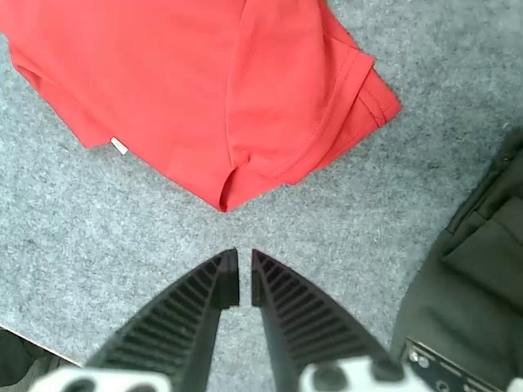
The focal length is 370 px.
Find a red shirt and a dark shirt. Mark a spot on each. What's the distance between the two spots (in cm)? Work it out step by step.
Red shirt: pixel (213, 91), depth ≈ 21.6 cm
Dark shirt: pixel (482, 278), depth ≈ 24.2 cm
Difference across the image ≈ 20.8 cm
Depth difference = 24.2 - 21.6 = 2.6 cm
Total distance = √(difference across the image² + depth difference²) = √(20.8² + 2.6²) = 21.0 cm
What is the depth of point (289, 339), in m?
0.089
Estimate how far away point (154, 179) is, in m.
0.271
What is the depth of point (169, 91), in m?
0.218
